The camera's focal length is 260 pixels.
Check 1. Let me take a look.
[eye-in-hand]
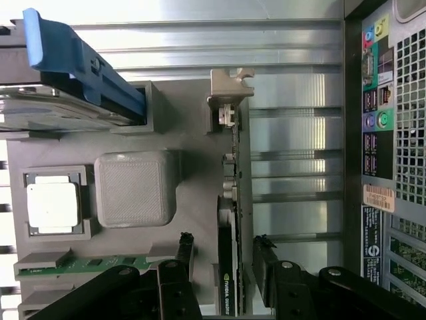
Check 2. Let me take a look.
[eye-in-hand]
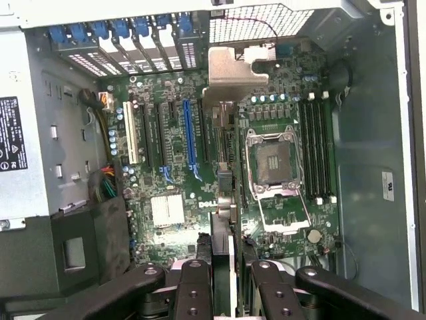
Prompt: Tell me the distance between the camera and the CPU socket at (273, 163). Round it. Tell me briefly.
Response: Around 38 cm.

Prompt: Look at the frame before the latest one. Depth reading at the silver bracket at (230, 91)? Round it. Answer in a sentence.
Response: The silver bracket at (230, 91) sits about 12 cm away.

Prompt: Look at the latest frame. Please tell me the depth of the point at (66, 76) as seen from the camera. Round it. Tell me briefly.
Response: Roughly 29 cm.

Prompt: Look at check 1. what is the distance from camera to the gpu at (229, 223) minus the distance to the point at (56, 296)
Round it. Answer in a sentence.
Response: Depth difference is -6 cm.

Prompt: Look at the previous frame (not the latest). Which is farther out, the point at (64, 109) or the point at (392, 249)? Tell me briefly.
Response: The point at (392, 249), by depth.

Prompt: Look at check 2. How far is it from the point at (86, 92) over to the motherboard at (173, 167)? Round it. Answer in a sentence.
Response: That's roughly 15 cm.

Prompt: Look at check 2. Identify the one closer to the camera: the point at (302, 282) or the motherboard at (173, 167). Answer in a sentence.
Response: It's the point at (302, 282).

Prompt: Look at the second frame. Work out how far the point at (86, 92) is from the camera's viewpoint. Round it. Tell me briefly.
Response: About 31 cm from the camera.

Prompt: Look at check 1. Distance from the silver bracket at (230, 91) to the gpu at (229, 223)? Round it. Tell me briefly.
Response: ~9 cm

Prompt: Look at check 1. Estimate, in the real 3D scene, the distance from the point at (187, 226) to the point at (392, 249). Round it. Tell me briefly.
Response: Estimated: 18 cm.

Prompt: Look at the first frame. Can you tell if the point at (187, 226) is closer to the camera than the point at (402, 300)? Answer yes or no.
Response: No

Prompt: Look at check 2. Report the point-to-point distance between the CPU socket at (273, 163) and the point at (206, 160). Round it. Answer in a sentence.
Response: My estimate is 10 cm.

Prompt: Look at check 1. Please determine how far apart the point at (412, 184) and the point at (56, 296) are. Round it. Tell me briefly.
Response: ~29 cm

